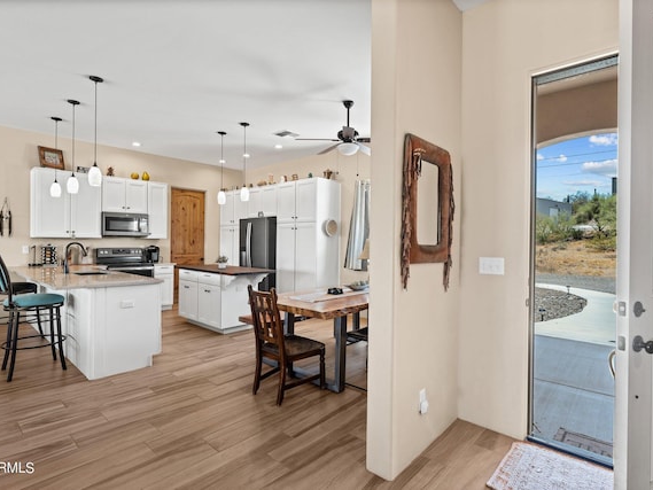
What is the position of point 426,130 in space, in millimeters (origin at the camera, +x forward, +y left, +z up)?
(2095, -574, 662)

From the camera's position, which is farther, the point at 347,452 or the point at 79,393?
the point at 79,393

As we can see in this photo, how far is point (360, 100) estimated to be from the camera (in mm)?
4079

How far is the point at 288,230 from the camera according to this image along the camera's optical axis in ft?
19.7

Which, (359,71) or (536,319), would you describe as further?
(359,71)

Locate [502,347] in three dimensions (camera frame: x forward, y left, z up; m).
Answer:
(2.32, -1.11, -0.65)

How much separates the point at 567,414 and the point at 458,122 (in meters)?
2.02

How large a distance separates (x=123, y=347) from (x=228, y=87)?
9.05 ft

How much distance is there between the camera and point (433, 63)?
215cm

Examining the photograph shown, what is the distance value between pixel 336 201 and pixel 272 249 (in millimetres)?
1374

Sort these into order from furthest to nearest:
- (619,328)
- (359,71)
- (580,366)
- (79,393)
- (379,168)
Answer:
(359,71)
(79,393)
(580,366)
(379,168)
(619,328)

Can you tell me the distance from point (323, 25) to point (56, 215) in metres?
4.83

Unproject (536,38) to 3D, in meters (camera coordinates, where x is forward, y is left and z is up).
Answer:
(2.21, -1.27, 1.25)

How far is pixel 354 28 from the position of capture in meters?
2.69

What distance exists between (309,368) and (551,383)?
199 centimetres

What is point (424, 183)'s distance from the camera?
213cm

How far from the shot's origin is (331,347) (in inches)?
166

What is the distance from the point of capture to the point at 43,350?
3.92 meters

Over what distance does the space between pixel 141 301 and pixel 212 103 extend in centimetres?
234

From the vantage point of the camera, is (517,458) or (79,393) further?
(79,393)

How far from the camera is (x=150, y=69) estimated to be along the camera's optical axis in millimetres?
3313

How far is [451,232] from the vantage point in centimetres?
238

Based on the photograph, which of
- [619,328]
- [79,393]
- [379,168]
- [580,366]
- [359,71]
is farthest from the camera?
[359,71]
